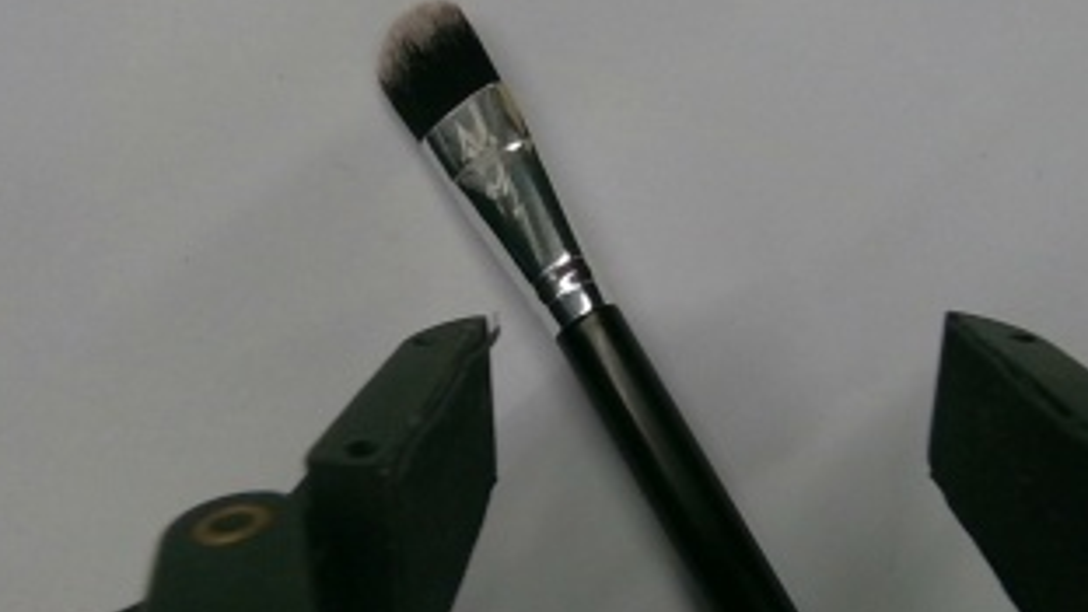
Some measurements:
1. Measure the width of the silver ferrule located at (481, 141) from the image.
1.4 centimeters.
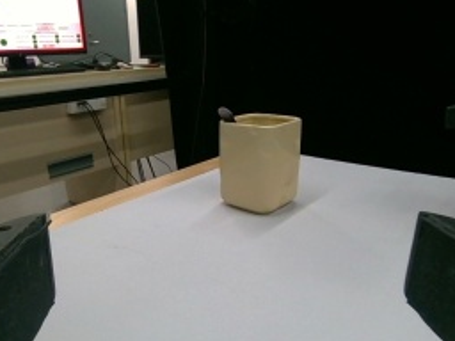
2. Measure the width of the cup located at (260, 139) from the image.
9.9 centimeters.
